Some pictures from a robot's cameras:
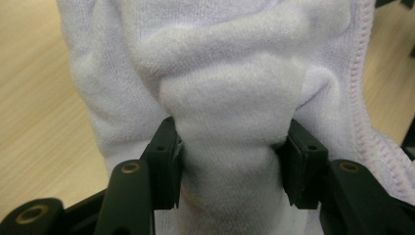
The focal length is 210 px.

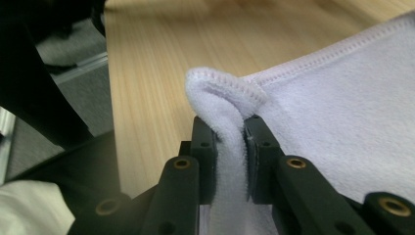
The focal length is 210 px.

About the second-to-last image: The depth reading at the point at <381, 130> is 26.6 centimeters.
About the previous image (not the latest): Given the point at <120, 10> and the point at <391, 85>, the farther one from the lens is the point at <391, 85>.
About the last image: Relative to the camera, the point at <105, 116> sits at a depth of 105.3 centimeters.
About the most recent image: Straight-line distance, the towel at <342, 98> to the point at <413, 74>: 4.1 centimeters.
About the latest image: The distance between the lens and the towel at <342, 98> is 11.4 centimeters.
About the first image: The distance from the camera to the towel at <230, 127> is 7.5 centimeters.
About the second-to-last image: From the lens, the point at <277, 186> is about 8.4 centimeters away.
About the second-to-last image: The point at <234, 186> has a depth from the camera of 8.0 centimeters.
